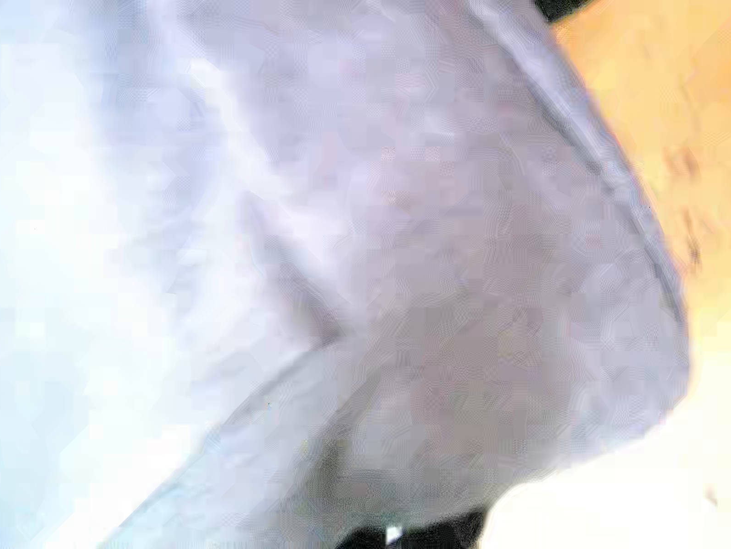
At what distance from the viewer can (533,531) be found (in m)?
0.119

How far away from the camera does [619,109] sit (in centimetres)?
10.0

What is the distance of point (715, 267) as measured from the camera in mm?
92

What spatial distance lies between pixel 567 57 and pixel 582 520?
0.157 metres

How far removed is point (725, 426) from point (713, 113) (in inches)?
3.66

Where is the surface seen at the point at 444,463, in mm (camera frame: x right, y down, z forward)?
(25, 55, 95)

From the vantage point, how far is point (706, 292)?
9.4 cm

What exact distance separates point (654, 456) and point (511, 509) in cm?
5.5

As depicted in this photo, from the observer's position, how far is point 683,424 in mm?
98

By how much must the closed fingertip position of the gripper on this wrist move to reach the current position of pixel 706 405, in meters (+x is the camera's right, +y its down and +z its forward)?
(0.107, -0.010, 0.000)

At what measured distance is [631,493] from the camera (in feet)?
0.344

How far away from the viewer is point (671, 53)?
0.310 ft

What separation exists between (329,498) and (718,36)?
0.572ft

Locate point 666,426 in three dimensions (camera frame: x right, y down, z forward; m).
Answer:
(0.103, 0.048, 0.100)

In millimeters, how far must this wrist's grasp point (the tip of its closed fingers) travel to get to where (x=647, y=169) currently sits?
123

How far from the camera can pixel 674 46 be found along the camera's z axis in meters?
0.094

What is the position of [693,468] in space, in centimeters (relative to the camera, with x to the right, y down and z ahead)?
(11.0, 6.0, 9.7)

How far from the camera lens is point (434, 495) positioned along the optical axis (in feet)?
0.226

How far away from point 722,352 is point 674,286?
0.076ft

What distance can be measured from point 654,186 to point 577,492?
0.106m
